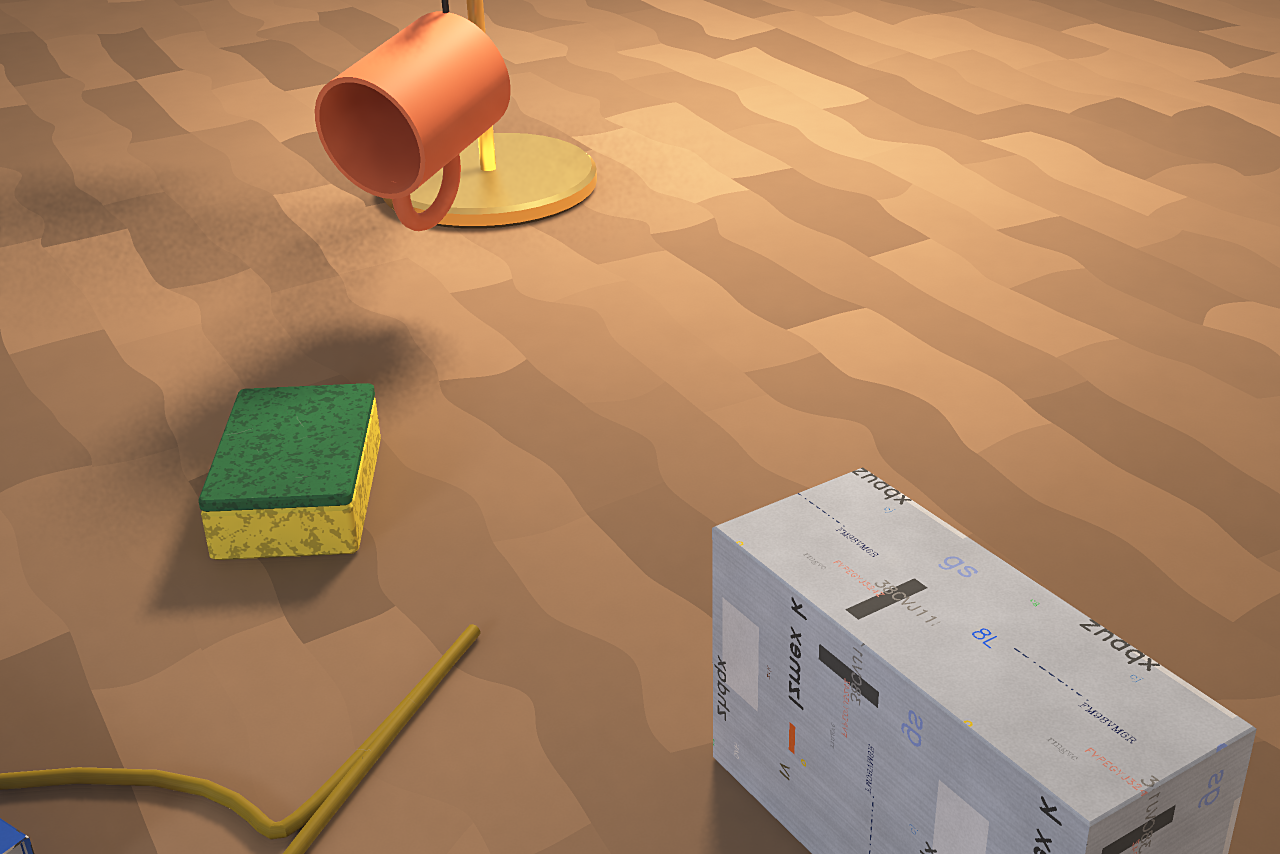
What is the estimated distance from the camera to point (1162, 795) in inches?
16.00

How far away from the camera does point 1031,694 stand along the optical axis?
0.434 metres

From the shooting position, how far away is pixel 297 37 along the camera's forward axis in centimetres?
137.3

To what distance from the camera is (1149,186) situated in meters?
1.021

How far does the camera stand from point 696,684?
599 mm

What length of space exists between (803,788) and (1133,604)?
198 millimetres

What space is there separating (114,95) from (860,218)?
2.079 feet

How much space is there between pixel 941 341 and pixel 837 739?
0.397 metres

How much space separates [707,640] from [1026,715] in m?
0.211

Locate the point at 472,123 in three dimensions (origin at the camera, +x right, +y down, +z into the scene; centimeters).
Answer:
(-8.8, -16.0, 81.7)

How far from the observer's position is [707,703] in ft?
1.932

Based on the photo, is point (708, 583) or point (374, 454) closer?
point (708, 583)

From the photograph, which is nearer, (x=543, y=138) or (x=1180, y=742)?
(x=1180, y=742)

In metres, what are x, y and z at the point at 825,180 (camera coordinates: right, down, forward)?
(0.125, -0.167, 1.046)

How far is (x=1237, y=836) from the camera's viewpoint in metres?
0.523

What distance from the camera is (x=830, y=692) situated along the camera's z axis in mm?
479

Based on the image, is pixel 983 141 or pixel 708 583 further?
pixel 983 141

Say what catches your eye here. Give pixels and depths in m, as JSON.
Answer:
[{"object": "box", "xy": [947, 695], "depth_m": 0.435}, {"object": "sponge", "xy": [292, 472], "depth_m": 0.680}]
